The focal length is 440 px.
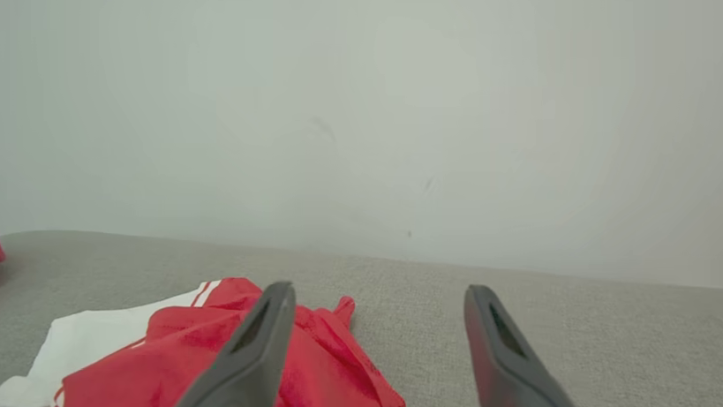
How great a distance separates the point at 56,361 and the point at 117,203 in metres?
0.604

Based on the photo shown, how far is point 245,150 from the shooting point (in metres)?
0.713

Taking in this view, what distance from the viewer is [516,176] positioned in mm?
617

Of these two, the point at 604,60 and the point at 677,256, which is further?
the point at 677,256

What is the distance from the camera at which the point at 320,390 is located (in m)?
0.213

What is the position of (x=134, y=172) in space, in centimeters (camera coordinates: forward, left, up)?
(79.7, 40.5, 5.4)

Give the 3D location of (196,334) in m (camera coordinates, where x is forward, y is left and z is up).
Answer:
(0.215, 0.082, -0.065)

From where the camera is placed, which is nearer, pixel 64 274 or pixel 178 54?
pixel 64 274

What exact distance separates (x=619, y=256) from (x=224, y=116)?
2.099ft

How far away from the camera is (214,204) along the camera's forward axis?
30.71 inches

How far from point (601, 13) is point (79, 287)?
24.57 inches

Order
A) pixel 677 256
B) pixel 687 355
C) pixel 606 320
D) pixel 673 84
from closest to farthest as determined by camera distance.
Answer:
pixel 687 355 → pixel 606 320 → pixel 673 84 → pixel 677 256

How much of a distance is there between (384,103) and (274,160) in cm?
20.5

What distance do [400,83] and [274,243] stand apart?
0.363m

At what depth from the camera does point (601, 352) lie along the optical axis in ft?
0.977

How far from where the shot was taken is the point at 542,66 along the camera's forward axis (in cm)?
54.3

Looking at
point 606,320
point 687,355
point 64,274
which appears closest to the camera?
point 687,355

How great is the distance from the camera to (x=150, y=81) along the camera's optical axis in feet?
2.303

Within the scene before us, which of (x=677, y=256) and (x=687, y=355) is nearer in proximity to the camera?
(x=687, y=355)

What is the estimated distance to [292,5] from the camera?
59.3 cm

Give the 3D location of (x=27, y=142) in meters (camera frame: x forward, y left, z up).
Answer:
(0.831, 0.620, 0.112)

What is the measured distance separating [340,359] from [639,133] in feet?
1.641

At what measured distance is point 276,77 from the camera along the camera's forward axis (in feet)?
2.110
